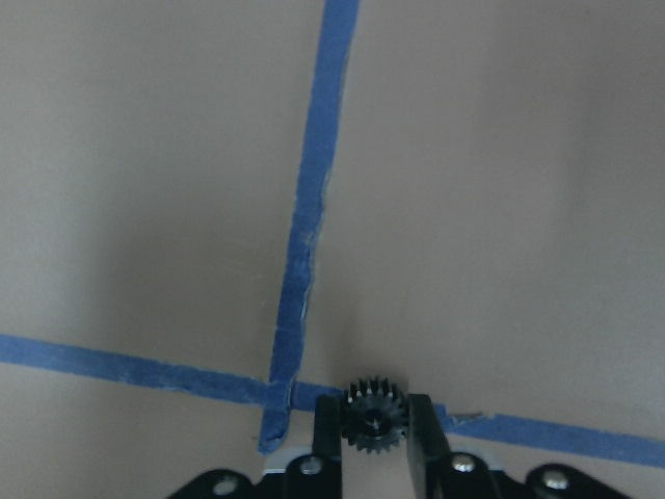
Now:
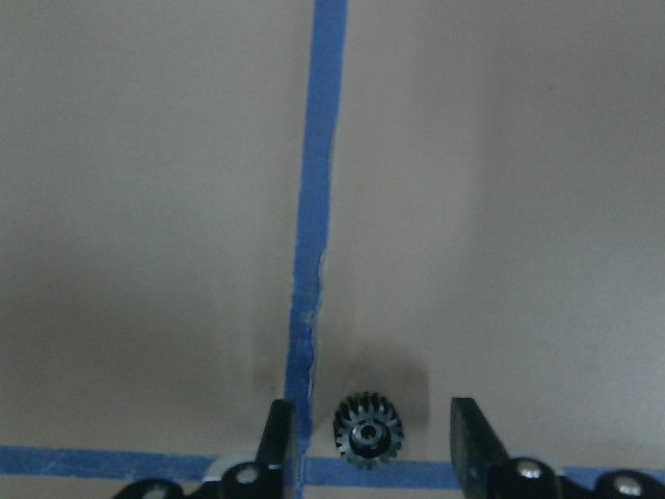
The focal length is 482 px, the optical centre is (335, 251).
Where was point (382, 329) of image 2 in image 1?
[382, 257]
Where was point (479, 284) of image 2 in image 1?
[488, 220]
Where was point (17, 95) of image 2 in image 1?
out of view
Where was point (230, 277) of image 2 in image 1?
[233, 190]
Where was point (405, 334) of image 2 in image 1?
[405, 265]
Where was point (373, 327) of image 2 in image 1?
[373, 255]
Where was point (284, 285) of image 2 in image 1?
[286, 203]
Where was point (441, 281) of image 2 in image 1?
[447, 213]
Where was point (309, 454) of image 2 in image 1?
[297, 379]
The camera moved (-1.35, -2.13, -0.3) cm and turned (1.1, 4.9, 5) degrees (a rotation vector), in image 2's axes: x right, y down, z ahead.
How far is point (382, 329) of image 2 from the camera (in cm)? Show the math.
In image 1: (382, 257)
Lens distortion: small
With the camera's turn undone = (382, 257) rotated by (-1.1, -4.9, -5) degrees = (341, 264)
Parallax in y = 264 - 329 = -65 px
Pixels from centre = 264 - 251 = 13 px
Depth = (focal length * move down - pixels from centre * move ahead) / parallax = (482 * (-2.13) - 13 * (-0.3)) / (-65) = (-1026.66 - (-3.9)) / (-65) = -1022.76 / (-65) = 15.7 cm
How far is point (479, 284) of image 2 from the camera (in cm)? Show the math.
In image 1: (488, 220)
Lens distortion: small
With the camera's turn undone = (488, 220) rotated by (-1.1, -4.9, -5) degrees = (441, 219)
Parallax in y = 219 - 284 = -65 px
Pixels from centre = 219 - 251 = -32 px
Depth = (focal length * move down - pixels from centre * move ahead) / parallax = (482 * (-2.13) - (-32) * (-0.3)) / (-65) = (-1026.66 - 9.6) / (-65) = -1036.26 / (-65) = 15.9 cm
